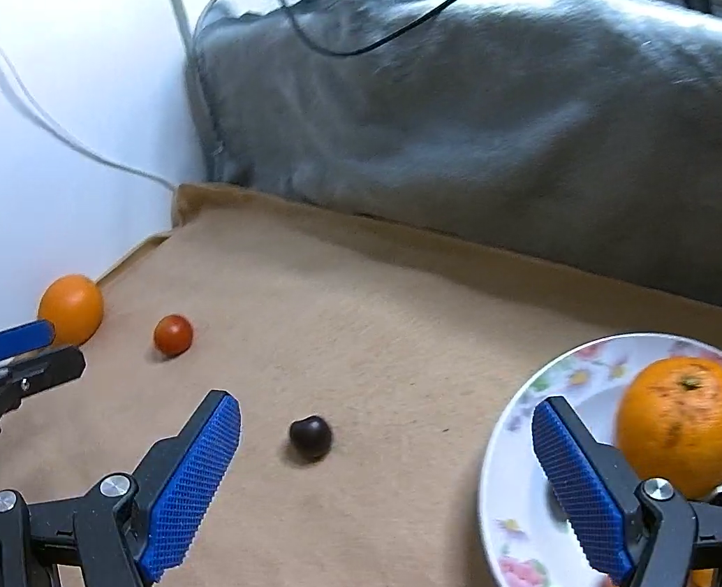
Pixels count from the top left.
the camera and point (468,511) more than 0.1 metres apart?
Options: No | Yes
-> Yes
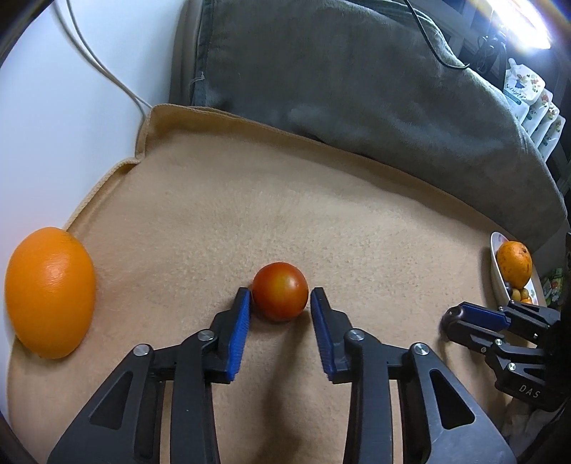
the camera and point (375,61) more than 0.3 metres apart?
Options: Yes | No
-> No
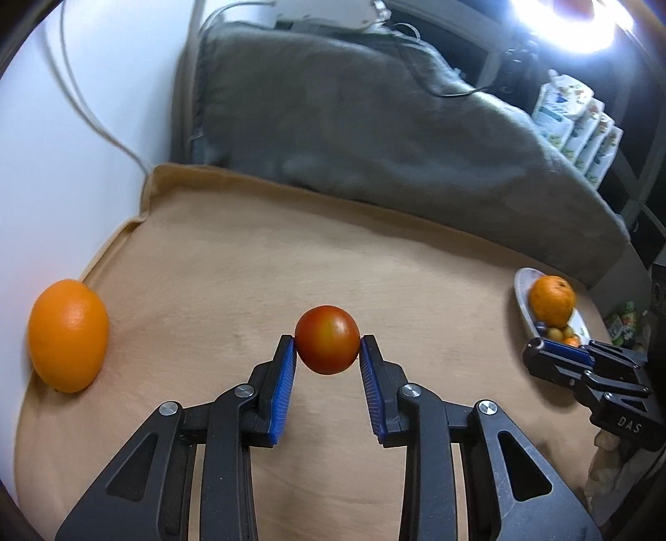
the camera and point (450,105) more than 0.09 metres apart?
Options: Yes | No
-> Yes
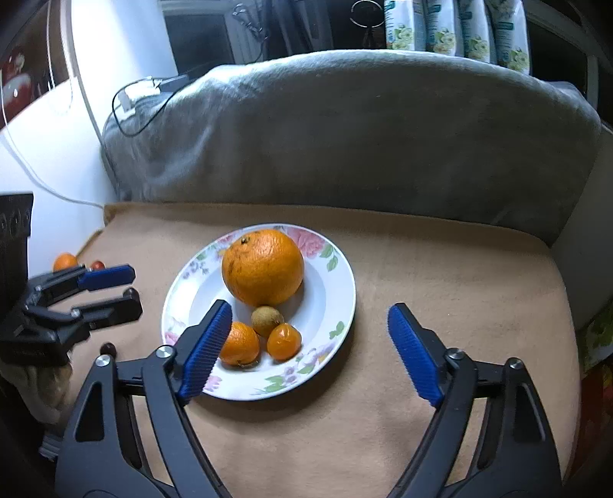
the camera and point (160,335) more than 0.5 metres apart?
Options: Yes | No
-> No
